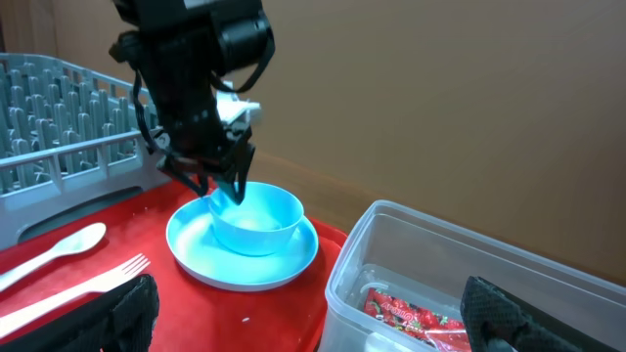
open gripper how much for the pale blue bowl? (Unit: m) Reply in plain English.
Side to side, the width of the pale blue bowl is about 0.109 m.
